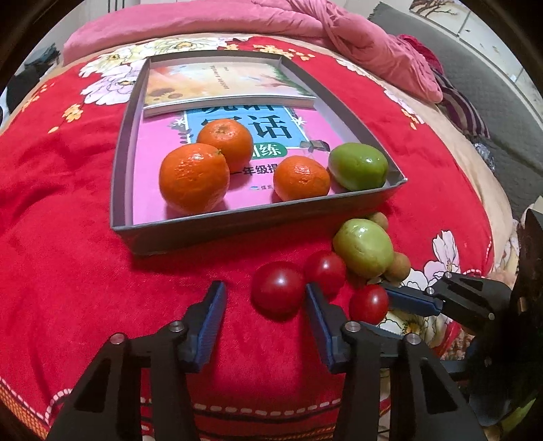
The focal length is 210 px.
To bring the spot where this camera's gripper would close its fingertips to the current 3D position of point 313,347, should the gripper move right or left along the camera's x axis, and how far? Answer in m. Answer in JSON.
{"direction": "right", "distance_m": 0.029}

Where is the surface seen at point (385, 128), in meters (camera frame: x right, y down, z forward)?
(0.180, -0.160, 0.256)

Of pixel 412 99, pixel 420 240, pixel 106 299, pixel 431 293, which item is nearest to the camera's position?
pixel 106 299

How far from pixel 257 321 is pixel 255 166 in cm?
11.3

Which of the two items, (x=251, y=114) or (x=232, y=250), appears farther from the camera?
(x=251, y=114)

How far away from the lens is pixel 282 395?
9.7 centimetres

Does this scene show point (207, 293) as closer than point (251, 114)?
Yes

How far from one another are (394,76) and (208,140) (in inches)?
30.16

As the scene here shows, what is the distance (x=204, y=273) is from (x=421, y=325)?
186 millimetres

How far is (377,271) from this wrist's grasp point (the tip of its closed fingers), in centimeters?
7.9

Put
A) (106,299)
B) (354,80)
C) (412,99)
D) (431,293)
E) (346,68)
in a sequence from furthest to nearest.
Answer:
(412,99) → (346,68) → (354,80) → (431,293) → (106,299)

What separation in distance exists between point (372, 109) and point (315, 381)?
37.3cm

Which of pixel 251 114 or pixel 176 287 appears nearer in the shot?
pixel 176 287

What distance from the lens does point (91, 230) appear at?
106mm

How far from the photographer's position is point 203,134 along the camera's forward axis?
0.408 ft

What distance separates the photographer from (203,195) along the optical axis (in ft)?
0.343

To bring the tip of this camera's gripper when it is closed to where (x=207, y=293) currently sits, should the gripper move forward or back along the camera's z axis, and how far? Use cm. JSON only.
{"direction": "back", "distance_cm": 2.8}

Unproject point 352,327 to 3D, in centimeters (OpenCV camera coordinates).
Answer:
(3.6, 4.0, 7.6)

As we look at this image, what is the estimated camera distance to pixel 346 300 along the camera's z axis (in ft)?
0.445

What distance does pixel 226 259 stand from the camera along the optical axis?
0.125 meters

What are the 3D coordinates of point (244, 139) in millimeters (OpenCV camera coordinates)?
(-15, -61, 129)

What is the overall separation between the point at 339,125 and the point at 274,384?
0.258 meters

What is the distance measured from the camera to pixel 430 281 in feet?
0.504

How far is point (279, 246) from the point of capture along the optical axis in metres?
0.138

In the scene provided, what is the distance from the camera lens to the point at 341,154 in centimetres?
15.2

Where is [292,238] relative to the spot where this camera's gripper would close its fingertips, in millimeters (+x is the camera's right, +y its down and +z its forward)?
(17, -30, 12)

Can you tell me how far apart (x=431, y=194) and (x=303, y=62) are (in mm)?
329
